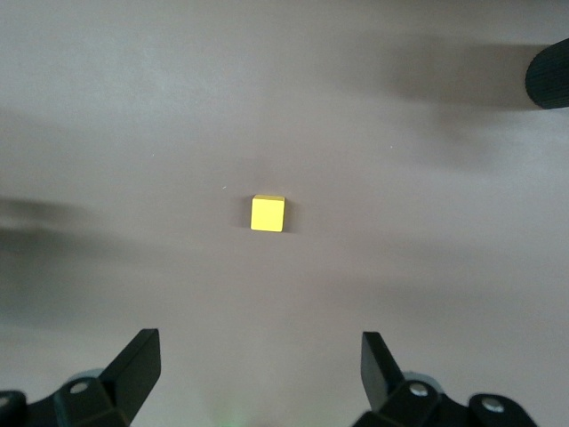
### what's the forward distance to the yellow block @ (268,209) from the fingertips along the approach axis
About 38.5 cm

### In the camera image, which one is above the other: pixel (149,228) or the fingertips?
Pixel (149,228)

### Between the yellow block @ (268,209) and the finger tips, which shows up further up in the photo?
The yellow block @ (268,209)

